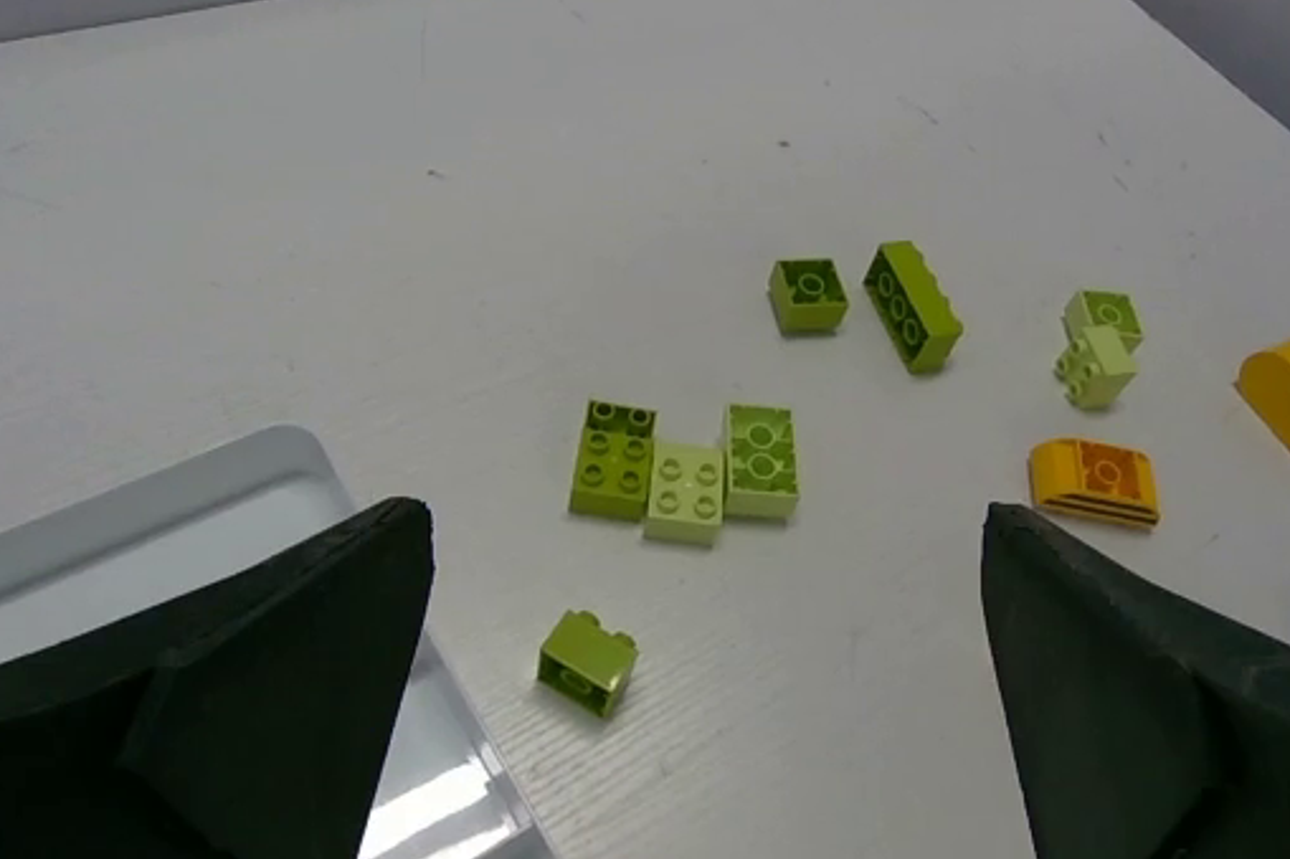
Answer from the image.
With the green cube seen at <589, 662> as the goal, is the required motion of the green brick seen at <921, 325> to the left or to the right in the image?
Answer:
left
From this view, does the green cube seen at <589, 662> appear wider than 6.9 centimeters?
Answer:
nope
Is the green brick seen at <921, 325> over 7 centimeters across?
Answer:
nope
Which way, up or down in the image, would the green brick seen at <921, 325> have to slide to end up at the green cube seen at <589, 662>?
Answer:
down
